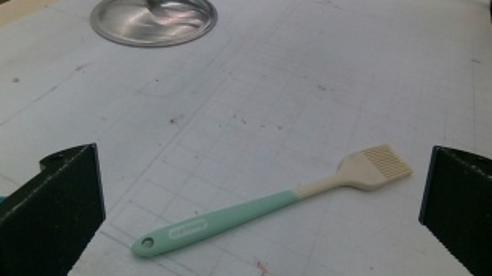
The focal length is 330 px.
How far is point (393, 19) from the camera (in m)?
0.432
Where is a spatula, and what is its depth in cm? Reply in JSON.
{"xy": [371, 167], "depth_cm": 24.8}
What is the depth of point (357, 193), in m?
0.235
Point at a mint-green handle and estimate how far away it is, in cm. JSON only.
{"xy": [190, 230], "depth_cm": 20.5}
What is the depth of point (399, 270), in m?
0.198
